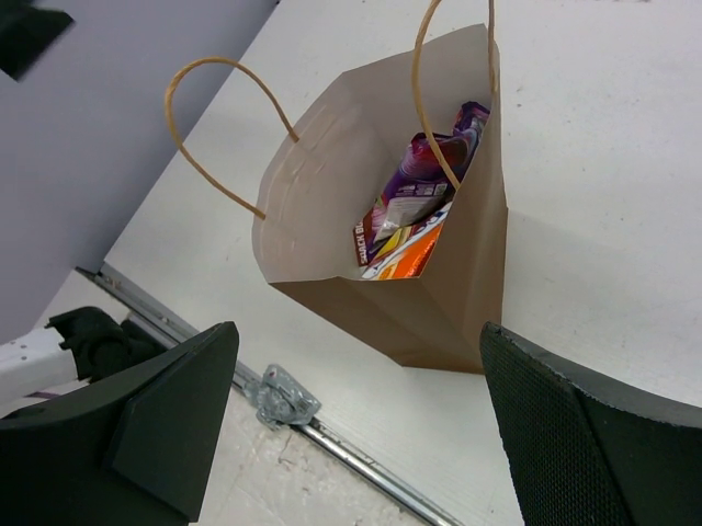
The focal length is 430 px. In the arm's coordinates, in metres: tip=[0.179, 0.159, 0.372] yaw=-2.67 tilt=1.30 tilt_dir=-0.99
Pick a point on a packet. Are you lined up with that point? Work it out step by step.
Packet: pixel (403, 256)
Spot straight below the gripper: (486, 411)
Error right in the picture ≈ -0.022 m
Error up in the picture ≈ 0.087 m
Picture right, in the arm's axes = (cos(yaw), sin(yaw)) = (cos(-2.67), sin(-2.67)) = (-0.891, -0.454)
Picture up, in the arm's axes = (-sin(yaw), cos(yaw)) = (0.454, -0.891)
Move = error right × picture right + error up × picture up = -0.022 × (-0.891, -0.454) + 0.087 × (0.454, -0.891) = (0.059, -0.068) m
Target = tip + move = (0.179, 0.159) + (0.059, -0.068) = (0.238, 0.091) m
Distance to move = √(0.059² + (-0.068)²) = 0.090 m
Lined up (within 0.02 m)? 0.090 ≥ 0.02, so no
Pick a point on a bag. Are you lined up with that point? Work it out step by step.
Bag: pixel (335, 163)
Spot straight below the gripper: (486, 411)
Error right in the picture ≈ -0.082 m
Error up in the picture ≈ 0.192 m
Picture right, in the arm's axes = (cos(yaw), sin(yaw)) = (cos(-2.67), sin(-2.67)) = (-0.891, -0.454)
Picture up, in the arm's axes = (-sin(yaw), cos(yaw)) = (0.454, -0.891)
Move = error right × picture right + error up × picture up = -0.082 × (-0.891, -0.454) + 0.192 × (0.454, -0.891) = (0.160, -0.134) m
Target = tip + move = (0.179, 0.159) + (0.160, -0.134) = (0.339, 0.025) m
Distance to move = √(0.160² + (-0.134)²) = 0.209 m
Lined up (within 0.02 m)? 0.209 ≥ 0.02, so no
